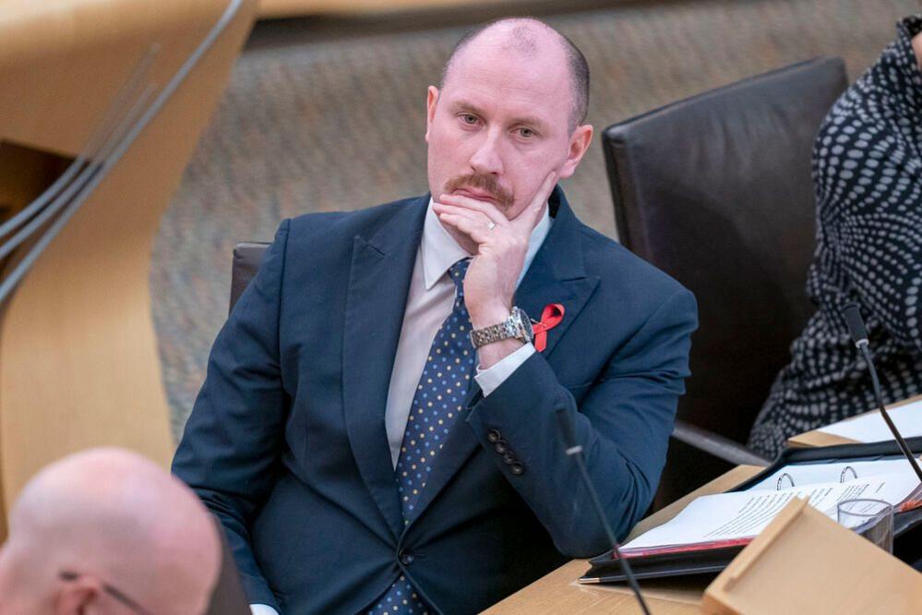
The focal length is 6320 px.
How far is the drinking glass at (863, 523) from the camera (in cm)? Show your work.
Opposite edges: (837, 505), (893, 537)
True span ≈ 6.6 cm
Span in the image = sqrt((893 - 837)^2 + (537 - 505)^2) = 64 px
Distance = focal length * true span / span in the image = 6320 * 6.6 / 64 = 651.8 cm
